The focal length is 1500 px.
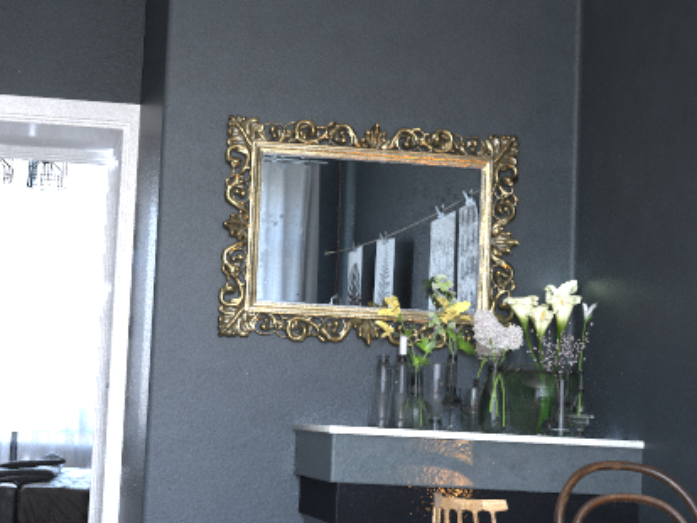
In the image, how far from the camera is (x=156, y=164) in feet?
17.5

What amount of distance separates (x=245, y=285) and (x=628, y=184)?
1314 millimetres

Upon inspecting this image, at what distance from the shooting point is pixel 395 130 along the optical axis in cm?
536

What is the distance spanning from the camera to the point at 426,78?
5.41m

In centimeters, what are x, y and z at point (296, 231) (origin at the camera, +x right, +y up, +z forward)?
(-18, 10, 523)

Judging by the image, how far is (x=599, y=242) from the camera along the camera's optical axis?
5.25m

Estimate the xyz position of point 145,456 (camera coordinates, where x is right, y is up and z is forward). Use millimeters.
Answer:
(-690, -666, 5062)

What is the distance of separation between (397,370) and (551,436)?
543mm

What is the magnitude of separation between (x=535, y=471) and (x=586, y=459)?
6.6 inches

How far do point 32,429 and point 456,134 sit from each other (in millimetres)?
5932

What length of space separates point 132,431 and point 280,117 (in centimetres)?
135

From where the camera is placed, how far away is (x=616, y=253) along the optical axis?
5100 millimetres

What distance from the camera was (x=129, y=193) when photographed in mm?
6231

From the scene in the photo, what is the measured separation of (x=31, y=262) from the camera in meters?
10.6

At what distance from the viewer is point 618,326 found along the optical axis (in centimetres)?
505

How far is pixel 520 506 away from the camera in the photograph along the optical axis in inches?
186

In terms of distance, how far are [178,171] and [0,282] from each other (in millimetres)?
5698

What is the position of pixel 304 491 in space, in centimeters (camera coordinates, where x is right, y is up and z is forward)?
(-15, -78, 507)
